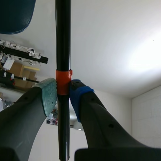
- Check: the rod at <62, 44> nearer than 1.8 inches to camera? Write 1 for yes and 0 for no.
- 0
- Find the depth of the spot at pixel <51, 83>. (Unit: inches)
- 3.8 inches
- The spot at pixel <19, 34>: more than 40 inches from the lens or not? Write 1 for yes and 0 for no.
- 1
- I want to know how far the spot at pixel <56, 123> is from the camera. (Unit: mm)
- 2370 millimetres
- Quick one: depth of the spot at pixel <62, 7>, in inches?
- 3.5 inches
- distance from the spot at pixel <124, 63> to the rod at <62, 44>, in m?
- 1.807 metres
